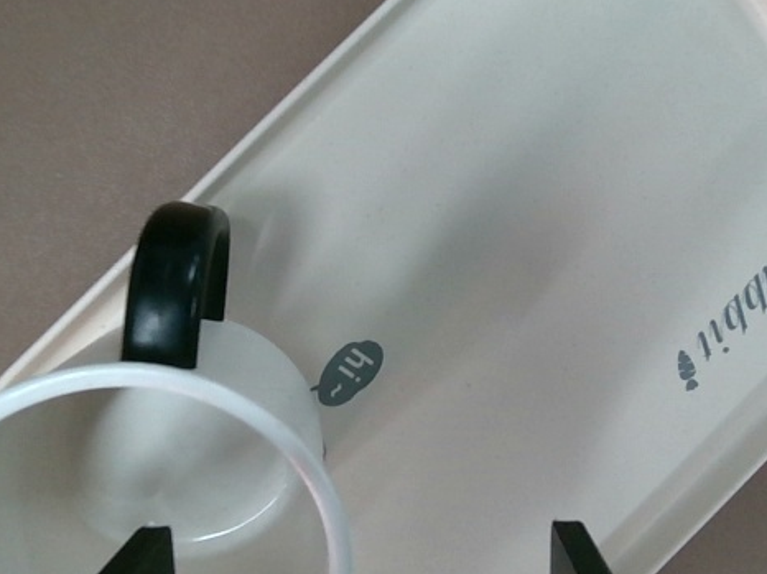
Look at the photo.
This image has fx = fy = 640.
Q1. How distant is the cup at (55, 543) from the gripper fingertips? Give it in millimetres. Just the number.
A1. 96

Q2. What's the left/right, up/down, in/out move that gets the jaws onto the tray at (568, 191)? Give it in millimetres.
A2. right: 69, up: 94 and forward: 77

